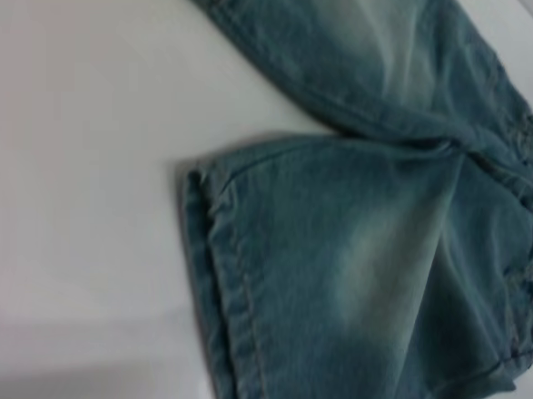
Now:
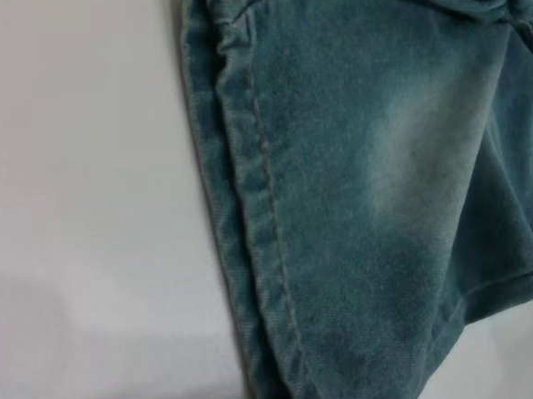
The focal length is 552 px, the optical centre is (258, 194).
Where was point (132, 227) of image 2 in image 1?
[144, 347]
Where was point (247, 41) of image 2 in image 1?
[230, 204]
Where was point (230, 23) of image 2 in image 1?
[216, 196]
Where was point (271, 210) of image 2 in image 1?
[250, 328]
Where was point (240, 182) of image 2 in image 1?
[225, 308]
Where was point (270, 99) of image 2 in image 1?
[249, 242]
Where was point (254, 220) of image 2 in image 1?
[236, 336]
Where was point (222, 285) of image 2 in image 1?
[211, 389]
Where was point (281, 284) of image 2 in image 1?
[260, 387]
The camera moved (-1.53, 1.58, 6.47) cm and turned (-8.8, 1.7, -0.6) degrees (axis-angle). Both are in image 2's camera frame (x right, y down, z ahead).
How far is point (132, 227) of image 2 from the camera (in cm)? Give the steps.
Same point in image 1: (144, 347)
Lens distortion: small
With the camera's turn undone = (144, 347) rotated by (8.8, -1.7, 0.6) degrees = (129, 258)
Disparity in y = 258 − 227 = 31 px
Pixels from centre = 258 − 194 = 64 px
Depth = (focal length × move down − pixels from centre × move ahead) / disparity = (552 × 1.58 − 64 × 6.47) / 31 = (872.16 − 414.08) / 31 = 458.08 / 31 = 14.8 cm
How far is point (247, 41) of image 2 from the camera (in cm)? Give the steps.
Same point in image 1: (230, 204)
Lens distortion: small
With the camera's turn undone = (230, 204) rotated by (8.8, -1.7, 0.6) degrees = (214, 118)
Disparity in y = 118 − 41 = 77 px
Pixels from centre = 118 − 194 = -76 px
Depth = (focal length × move down − pixels from centre × move ahead) / disparity = (552 × 1.58 − (-76) × 6.47) / 77 = (872.16 − (-491.72)) / 77 = 1363.88 / 77 = 17.7 cm
